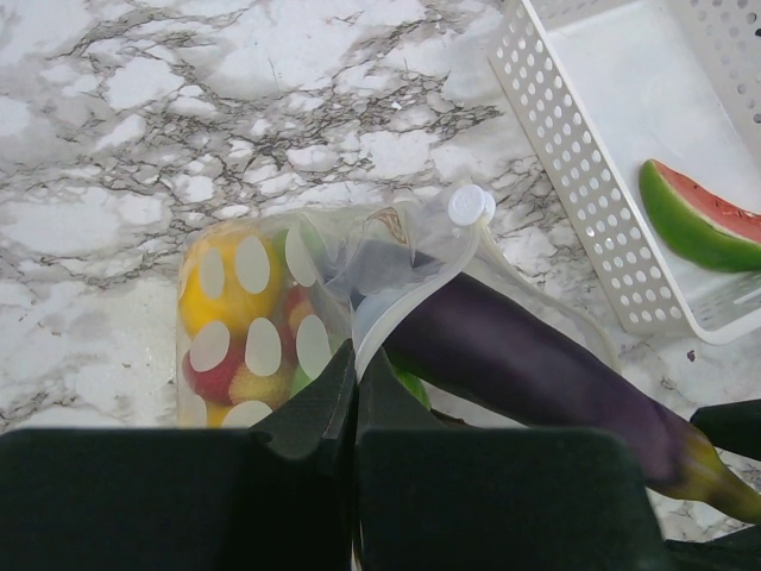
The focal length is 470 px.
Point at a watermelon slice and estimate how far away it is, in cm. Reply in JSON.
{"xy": [711, 232], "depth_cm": 35.8}
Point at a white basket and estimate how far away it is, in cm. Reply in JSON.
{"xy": [616, 83], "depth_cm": 41.0}
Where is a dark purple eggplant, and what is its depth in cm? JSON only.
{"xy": [469, 339], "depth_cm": 18.5}
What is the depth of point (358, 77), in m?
0.385
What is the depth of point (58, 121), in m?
0.350
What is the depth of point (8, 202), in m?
0.337
